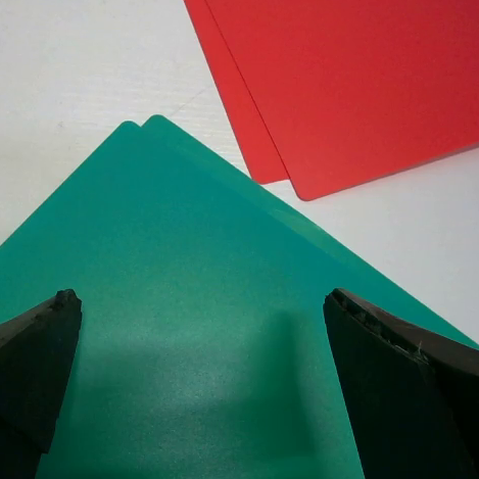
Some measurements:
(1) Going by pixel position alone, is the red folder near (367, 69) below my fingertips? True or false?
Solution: False.
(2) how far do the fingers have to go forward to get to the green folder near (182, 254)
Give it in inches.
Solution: Estimated 1.0 inches.
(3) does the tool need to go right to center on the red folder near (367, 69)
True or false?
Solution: true
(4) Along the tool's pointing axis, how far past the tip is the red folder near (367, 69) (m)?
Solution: 0.147 metres.
